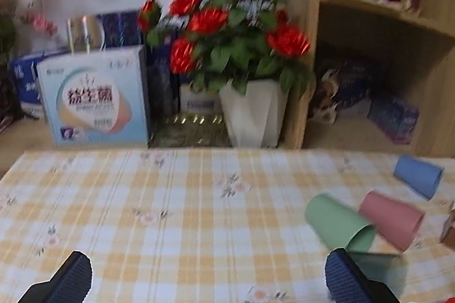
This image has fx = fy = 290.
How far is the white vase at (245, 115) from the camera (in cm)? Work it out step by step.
Physical size ≈ 13.8 cm
Edges: (224, 117), (284, 112)
Size in the image = √((284 - 224)² + (117 - 112)²) = 60 px
Distance from the camera = focal length × physical size / size in the image = 290 × 13.8 / 60 = 66.7 cm
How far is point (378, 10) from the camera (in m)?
0.446
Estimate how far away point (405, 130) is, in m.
0.710
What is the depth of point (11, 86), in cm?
82.8
